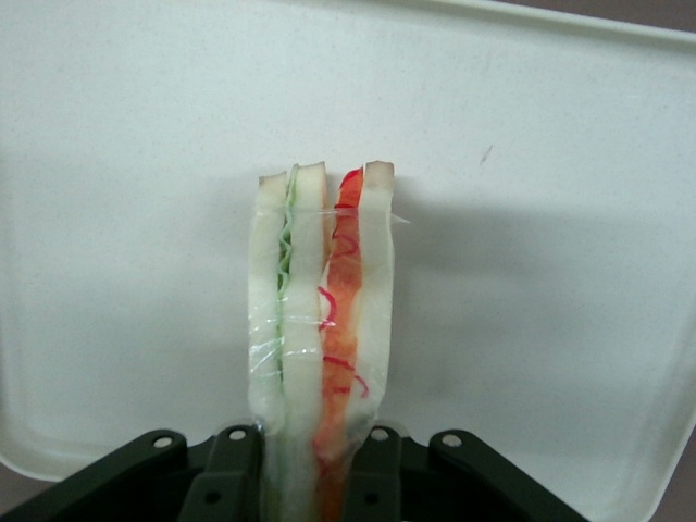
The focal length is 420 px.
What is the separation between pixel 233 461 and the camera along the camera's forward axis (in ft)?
0.347

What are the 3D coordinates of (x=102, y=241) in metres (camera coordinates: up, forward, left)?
(0.012, 0.207, 0.122)

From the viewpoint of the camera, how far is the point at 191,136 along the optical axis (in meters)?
0.192

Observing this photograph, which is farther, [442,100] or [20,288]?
[20,288]

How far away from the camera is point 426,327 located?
0.217 metres

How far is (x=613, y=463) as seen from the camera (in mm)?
242

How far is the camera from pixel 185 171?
19.6 cm

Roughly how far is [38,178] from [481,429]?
0.260 metres

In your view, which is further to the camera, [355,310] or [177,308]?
[177,308]

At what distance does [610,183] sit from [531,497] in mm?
160

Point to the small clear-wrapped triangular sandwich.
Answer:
[322,327]

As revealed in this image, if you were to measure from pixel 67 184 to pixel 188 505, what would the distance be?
0.176 m

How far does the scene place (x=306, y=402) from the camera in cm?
11.3

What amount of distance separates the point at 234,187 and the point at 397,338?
4.35 inches

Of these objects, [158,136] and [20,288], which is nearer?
[158,136]

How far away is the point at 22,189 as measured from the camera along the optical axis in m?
0.199

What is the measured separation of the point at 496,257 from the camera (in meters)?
0.206

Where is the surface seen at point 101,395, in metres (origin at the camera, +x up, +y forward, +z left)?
(-0.071, 0.233, 0.139)
